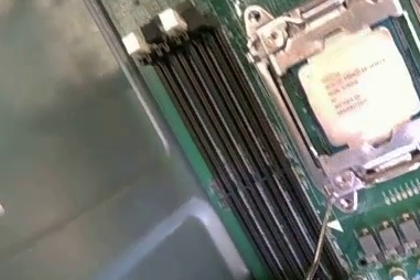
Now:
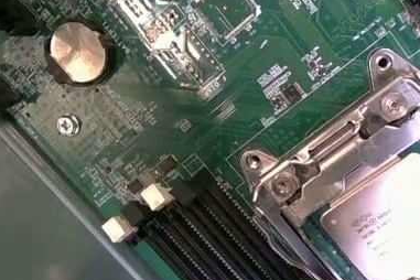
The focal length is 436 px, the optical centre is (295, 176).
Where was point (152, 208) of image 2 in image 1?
[165, 30]
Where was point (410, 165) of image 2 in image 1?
[378, 38]
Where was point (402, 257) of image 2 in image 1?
[358, 119]
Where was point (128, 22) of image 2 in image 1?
out of view
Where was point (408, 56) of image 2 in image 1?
out of view
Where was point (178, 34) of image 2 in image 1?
out of view
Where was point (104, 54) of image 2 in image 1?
out of view
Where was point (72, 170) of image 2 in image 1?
out of view
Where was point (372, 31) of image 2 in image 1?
out of view
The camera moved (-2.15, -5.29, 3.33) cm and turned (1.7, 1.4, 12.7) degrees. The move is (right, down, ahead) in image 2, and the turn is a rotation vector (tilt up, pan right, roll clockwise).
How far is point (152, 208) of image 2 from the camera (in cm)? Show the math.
In image 1: (165, 30)
Lens distortion: small
With the camera's turn undone = (165, 30) rotated by (-1.7, -1.4, -12.7) degrees = (127, 76)
Parallax in y = 76 - 208 = -132 px
Pixels from centre = 76 - 176 = -100 px
Depth = (focal length · move down - pixels from centre · move ahead) / parallax = (436 · (-5.29) - (-100) · 3.33) / (-132) = (-2306.44 - (-333)) / (-132) = -1973.44 / (-132) = 15.0 cm
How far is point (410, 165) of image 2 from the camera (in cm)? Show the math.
In image 1: (378, 38)
Lens distortion: small
With the camera's turn undone = (378, 38) rotated by (-1.7, -1.4, -12.7) degrees = (336, 39)
Parallax in y = 39 - 165 = -126 px
Pixels from centre = 39 - 176 = -137 px
Depth = (focal length · move down - pixels from centre · move ahead) / parallax = (436 · (-5.29) - (-137) · 3.33) / (-126) = (-2306.44 - (-456.21)) / (-126) = -1850.23 / (-126) = 14.7 cm
